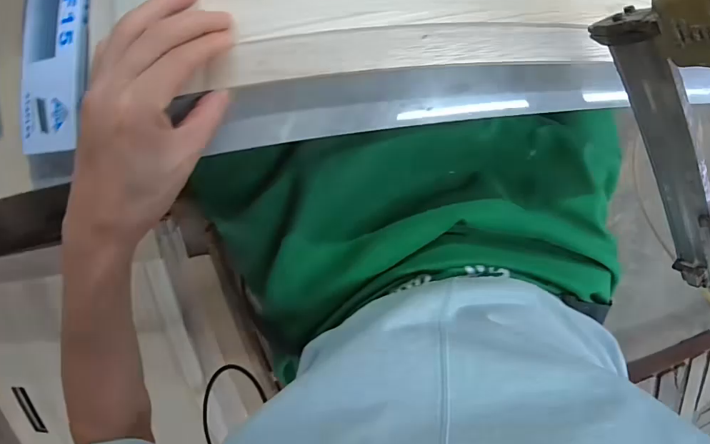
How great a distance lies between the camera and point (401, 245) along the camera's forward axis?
0.35 m

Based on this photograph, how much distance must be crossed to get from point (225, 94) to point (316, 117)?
58mm

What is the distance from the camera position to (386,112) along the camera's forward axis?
0.886 feet

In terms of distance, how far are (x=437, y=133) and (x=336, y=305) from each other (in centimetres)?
16.3

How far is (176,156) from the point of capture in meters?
0.22

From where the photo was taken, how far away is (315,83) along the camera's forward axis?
0.25m

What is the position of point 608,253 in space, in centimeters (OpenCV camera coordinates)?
(24.1, 3.4, 37.2)

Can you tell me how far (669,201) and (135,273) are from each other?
523mm

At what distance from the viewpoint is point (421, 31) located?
23.9 centimetres

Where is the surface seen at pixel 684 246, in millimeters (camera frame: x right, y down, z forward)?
(231, 22, 247)

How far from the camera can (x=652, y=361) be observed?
1038 mm

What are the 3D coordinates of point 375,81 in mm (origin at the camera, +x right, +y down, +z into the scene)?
(10, -83, 252)

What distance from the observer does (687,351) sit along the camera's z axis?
100.2cm

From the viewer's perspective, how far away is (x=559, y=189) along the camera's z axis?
1.193 feet

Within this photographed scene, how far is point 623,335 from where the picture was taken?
1.08m
